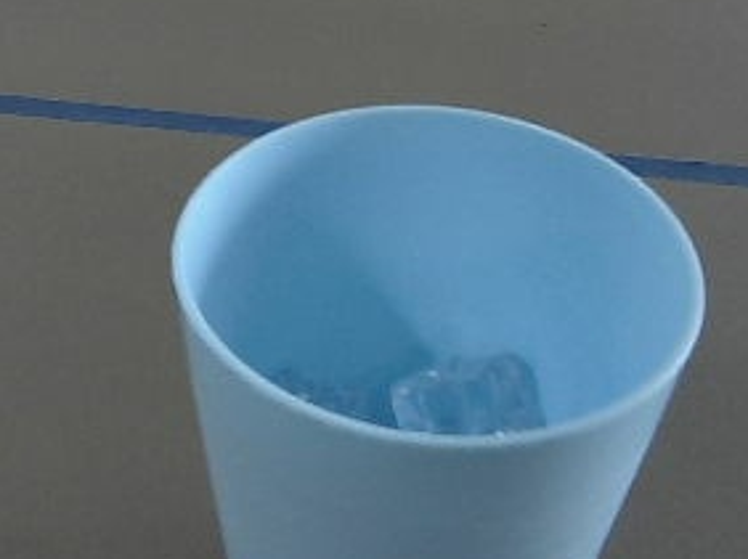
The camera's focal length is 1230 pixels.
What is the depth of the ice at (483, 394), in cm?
21.9
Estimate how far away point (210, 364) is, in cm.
16.4
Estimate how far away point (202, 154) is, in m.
0.35
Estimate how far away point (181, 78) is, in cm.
38.9
